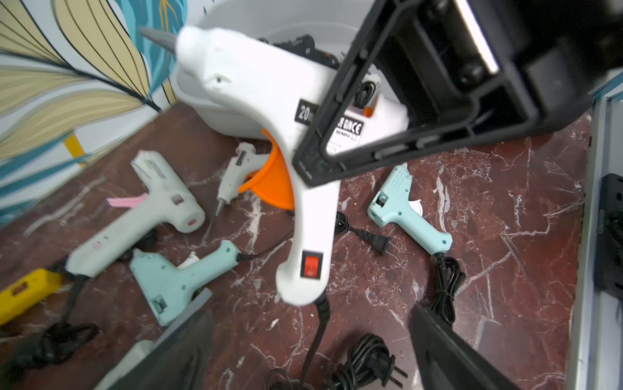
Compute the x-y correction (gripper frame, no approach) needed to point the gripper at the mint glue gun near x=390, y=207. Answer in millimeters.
Right by 113 millimeters, down by 68 millimeters.
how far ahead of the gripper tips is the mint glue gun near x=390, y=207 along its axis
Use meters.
0.21 meters.
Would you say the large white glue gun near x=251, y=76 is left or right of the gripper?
Left.
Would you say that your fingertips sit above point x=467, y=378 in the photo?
Yes.
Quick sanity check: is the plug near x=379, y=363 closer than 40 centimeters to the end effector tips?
Yes.
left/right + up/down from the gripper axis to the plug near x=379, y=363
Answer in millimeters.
Right by 68 millimeters, down by 150 millimeters.
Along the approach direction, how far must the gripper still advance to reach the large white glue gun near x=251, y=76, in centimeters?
4 centimeters.
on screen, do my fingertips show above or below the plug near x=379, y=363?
Above.
